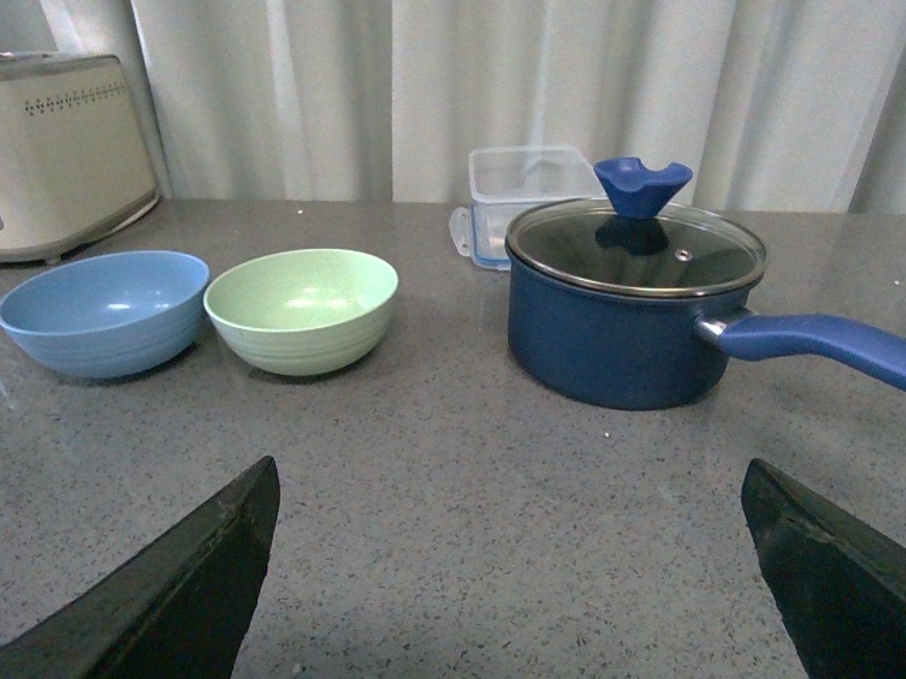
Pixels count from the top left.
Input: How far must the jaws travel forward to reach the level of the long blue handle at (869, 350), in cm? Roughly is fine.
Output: approx. 14 cm
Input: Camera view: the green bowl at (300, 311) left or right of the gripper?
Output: left
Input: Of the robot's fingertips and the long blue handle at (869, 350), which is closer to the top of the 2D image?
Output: the long blue handle at (869, 350)
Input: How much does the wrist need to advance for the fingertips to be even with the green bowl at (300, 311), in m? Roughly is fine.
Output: approx. 0.33 m
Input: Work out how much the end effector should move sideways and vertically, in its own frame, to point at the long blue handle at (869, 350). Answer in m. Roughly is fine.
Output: right: 0.18 m / down: 0.06 m
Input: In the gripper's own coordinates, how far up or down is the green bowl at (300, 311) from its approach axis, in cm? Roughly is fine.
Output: down: 13 cm
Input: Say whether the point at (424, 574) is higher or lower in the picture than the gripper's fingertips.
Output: lower
